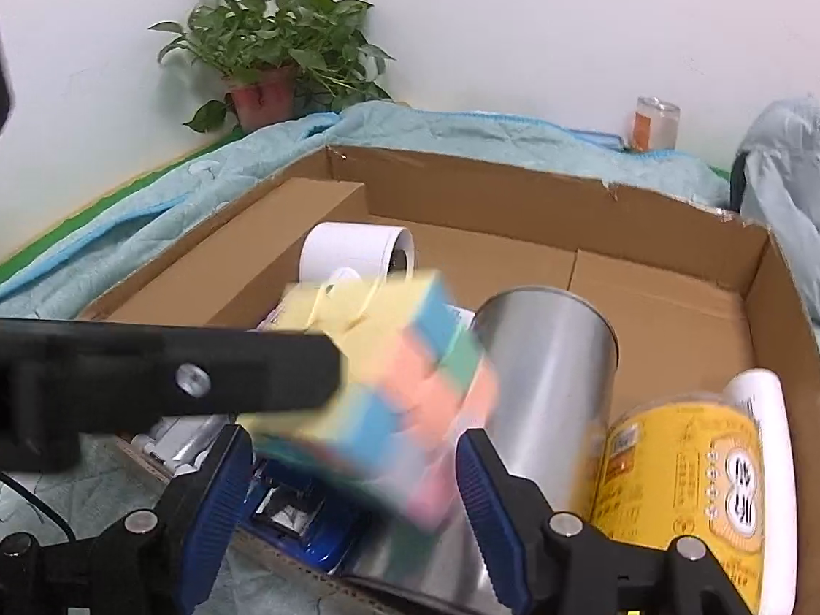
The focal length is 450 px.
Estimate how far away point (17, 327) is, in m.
0.06
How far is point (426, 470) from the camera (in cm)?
12.6
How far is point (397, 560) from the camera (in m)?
0.13
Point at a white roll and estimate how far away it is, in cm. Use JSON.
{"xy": [339, 250], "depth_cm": 26.5}
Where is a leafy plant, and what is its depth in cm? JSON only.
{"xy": [269, 25], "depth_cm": 71.5}
